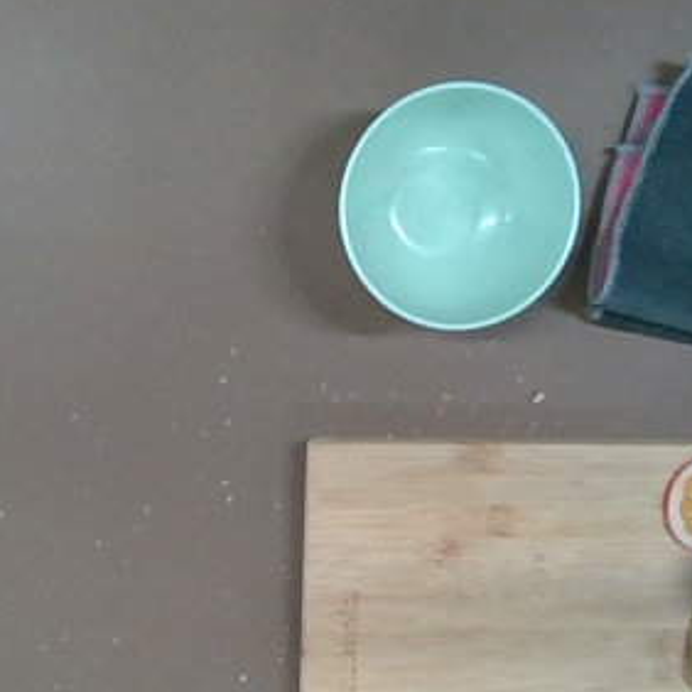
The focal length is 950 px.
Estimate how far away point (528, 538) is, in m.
0.537
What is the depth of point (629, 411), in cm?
54.1
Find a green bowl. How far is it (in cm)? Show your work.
Location: (462, 204)
Edges: (460, 82), (460, 330)
Size in the image = 330 − 82 = 248 px
Real size ≈ 12.2 cm
Depth = focal length × real size ÷ size in the image = 950 × 12.2 ÷ 248 = 46.7 cm
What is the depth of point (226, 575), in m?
0.553
